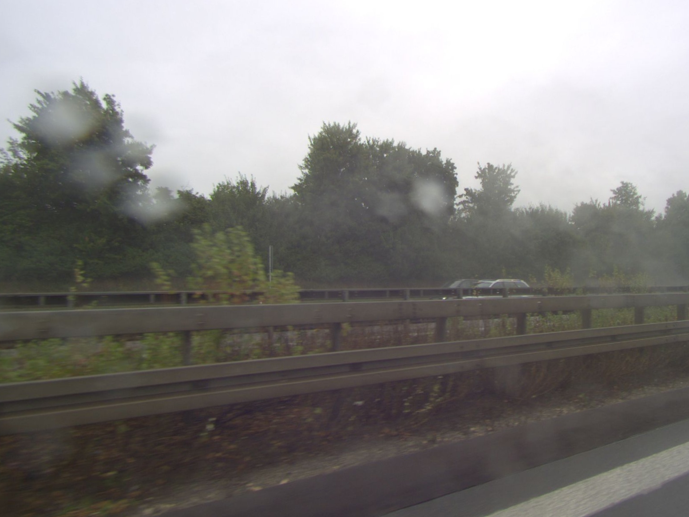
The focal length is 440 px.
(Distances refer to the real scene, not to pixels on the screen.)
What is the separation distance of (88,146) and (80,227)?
4392 mm

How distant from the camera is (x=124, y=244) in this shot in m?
26.0

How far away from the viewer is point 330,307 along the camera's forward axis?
4054 mm

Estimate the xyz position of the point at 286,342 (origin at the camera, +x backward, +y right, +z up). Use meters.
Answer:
(-4.70, -0.62, -0.86)

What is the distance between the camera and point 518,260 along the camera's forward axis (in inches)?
1606

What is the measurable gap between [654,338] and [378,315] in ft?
15.4

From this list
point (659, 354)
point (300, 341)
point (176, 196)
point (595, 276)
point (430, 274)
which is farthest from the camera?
point (430, 274)

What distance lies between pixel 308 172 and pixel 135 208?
1164cm

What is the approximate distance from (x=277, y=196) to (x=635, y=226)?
4298 centimetres

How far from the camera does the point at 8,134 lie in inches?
1001

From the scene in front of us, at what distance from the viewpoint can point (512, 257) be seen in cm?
3899

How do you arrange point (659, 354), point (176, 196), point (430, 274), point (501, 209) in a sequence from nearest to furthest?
1. point (659, 354)
2. point (176, 196)
3. point (430, 274)
4. point (501, 209)

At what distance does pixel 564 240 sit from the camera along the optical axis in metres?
42.6

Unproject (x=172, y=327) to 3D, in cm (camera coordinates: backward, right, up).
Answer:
(-350, -133, -52)

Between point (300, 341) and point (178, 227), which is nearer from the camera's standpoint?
point (300, 341)

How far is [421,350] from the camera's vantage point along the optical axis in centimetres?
423

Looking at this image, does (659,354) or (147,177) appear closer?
(659,354)

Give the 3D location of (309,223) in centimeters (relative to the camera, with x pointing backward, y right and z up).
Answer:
(-3165, -244, 239)

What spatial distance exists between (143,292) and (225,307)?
3.39 m

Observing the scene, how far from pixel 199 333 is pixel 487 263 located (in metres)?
36.4

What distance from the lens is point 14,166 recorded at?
79.1ft

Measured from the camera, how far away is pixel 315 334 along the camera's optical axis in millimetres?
4629
